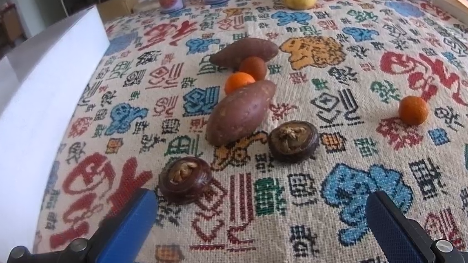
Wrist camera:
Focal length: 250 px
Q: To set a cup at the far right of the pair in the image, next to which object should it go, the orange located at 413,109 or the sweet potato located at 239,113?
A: the orange
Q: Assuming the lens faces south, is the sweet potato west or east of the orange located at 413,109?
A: east
